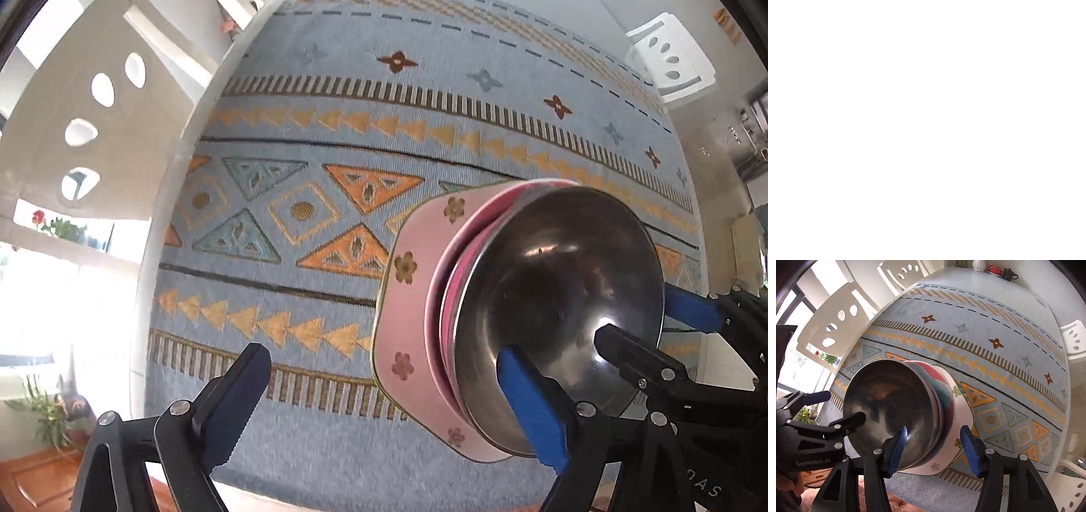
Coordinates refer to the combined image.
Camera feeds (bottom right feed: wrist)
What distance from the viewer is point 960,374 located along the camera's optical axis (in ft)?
0.796

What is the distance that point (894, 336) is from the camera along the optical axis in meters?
0.299

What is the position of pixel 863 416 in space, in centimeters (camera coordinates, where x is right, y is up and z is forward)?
(-8.6, -2.8, 13.2)

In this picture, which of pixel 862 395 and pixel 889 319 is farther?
pixel 889 319

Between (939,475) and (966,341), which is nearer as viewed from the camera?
(939,475)

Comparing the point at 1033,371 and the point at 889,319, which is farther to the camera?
the point at 889,319

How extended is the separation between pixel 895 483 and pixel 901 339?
1.171ft

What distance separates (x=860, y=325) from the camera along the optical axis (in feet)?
1.264

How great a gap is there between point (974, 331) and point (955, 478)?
344mm

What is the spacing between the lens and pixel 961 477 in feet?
0.621

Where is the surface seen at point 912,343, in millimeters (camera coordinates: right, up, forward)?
(-48, 128, 282)

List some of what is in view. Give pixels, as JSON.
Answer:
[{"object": "pink-and-teal bowl", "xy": [940, 384]}]

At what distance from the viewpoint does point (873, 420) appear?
0.147m

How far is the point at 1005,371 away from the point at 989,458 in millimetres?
232

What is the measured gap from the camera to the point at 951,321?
0.284 m

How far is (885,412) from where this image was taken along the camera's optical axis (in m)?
0.151

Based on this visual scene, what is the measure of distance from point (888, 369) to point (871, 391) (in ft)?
0.144

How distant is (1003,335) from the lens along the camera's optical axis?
255 millimetres
